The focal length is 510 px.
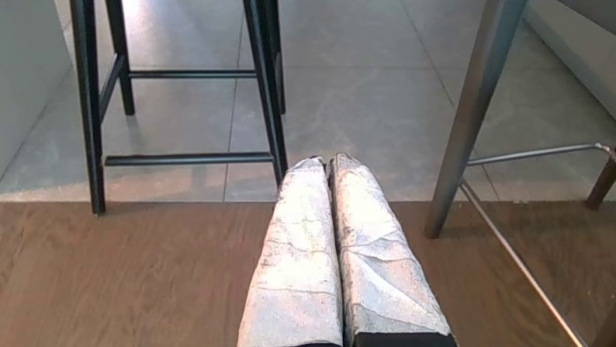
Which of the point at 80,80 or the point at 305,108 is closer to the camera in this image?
the point at 80,80

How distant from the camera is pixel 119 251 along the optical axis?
981mm

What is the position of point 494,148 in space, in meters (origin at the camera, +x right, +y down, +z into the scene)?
(0.461, -0.060, 1.286)

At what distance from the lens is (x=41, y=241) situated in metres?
0.985

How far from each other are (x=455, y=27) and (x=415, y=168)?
83.7 cm

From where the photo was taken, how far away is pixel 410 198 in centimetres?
113.5

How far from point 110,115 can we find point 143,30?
53.2 cm

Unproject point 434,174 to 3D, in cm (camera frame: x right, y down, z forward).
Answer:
(29.2, 0.3, 120.0)

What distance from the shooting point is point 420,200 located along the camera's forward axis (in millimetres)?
1127

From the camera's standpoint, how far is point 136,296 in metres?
0.903

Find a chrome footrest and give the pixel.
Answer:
[521,267]

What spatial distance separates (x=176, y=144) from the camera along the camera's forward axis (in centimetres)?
125.4

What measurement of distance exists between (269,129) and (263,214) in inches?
8.05

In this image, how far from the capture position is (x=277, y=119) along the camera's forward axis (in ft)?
3.208

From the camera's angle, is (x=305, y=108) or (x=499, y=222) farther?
(x=305, y=108)

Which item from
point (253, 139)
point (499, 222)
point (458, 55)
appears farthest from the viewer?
point (458, 55)

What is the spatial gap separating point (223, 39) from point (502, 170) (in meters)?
0.998

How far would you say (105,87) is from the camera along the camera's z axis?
1.060 meters
